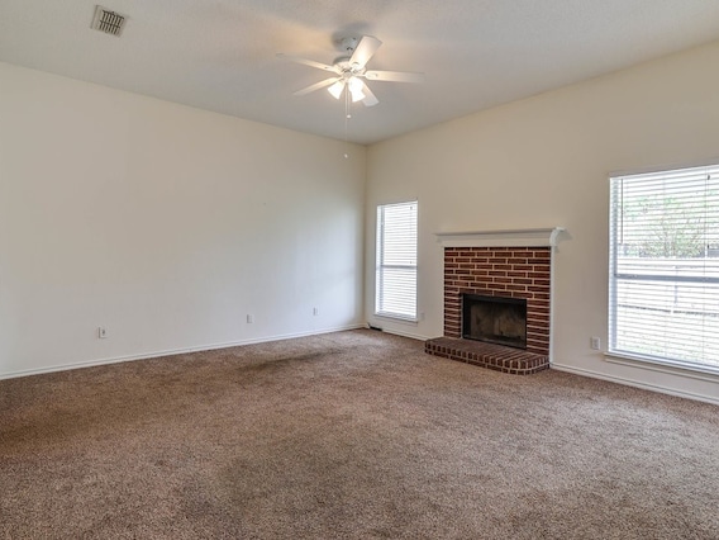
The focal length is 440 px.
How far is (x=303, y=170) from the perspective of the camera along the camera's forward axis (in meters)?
6.26

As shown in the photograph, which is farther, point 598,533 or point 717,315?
point 717,315

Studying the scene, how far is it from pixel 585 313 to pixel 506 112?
7.89ft

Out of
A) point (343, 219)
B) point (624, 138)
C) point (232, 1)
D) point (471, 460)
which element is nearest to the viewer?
point (471, 460)

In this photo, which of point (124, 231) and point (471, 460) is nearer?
point (471, 460)

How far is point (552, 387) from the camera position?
3.87 meters

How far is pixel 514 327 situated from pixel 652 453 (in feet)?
8.26

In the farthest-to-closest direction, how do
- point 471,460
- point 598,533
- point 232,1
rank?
point 232,1
point 471,460
point 598,533

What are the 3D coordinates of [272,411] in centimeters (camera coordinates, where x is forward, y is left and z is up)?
(331, 65, -106)

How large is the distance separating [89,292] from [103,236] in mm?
593

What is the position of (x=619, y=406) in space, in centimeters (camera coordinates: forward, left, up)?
(338, -206, -108)

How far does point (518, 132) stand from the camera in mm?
4824

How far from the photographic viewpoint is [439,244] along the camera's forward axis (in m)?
5.79

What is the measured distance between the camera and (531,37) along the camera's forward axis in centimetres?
338

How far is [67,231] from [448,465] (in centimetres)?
425

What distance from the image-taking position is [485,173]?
5.21 meters

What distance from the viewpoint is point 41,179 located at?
4338mm

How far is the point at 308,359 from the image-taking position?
493 centimetres

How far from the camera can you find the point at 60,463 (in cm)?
253

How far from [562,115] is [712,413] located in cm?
299

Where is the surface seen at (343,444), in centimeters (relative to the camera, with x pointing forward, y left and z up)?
(272, 10, -108)

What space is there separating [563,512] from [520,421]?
1114 millimetres
